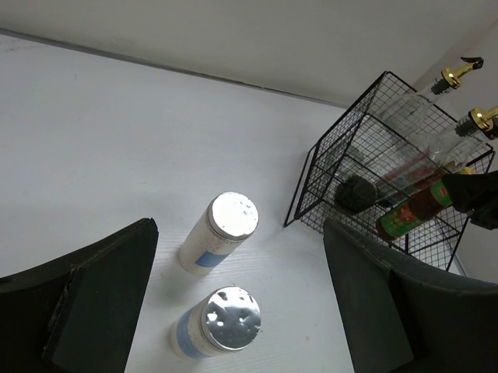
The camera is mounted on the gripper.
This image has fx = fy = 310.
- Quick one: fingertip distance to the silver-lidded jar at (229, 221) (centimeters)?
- about 18.3 cm
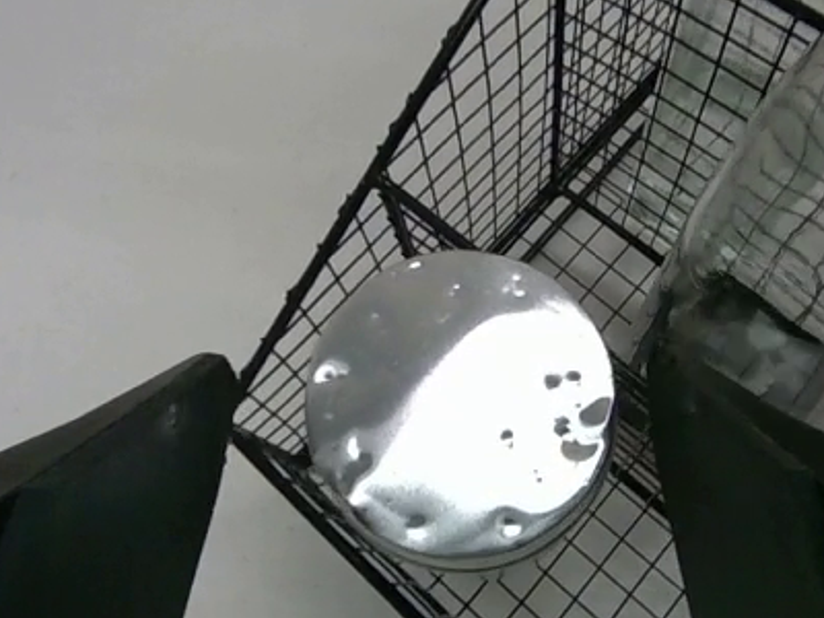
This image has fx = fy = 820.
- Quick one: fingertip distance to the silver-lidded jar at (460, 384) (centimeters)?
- about 0.7 cm
